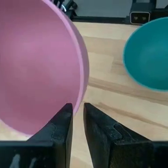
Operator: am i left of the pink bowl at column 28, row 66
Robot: No
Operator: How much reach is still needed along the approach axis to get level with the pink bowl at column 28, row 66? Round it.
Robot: The pink bowl at column 28, row 66 is 0.10 meters ahead.
